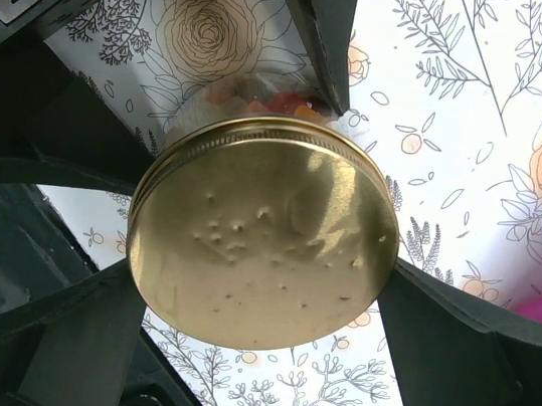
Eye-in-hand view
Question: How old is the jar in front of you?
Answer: Can't tell from the photo.

Question: What distance separates the gold lid at [263, 230] from the camera, in cm?
Answer: about 11.3 cm

Question: Point [109, 4] or point [34, 152], farther from camera?
Answer: point [109, 4]

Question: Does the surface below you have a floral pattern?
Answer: Yes, it has flowers and leafy sprigs drawn on it.

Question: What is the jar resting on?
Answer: A white surface with a plant print.

